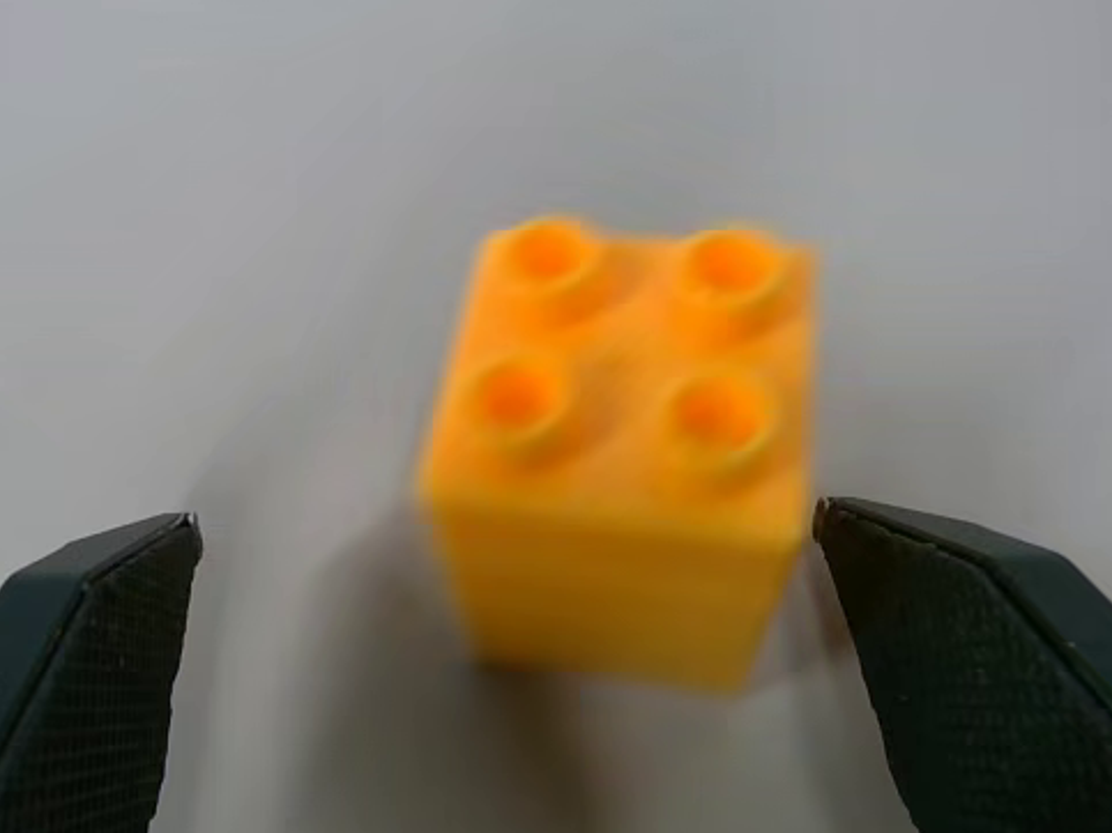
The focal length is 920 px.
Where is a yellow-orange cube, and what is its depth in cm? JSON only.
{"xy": [613, 477], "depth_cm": 7.8}
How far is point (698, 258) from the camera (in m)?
0.087
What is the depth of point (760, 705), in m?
0.100
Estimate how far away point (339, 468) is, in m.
0.121
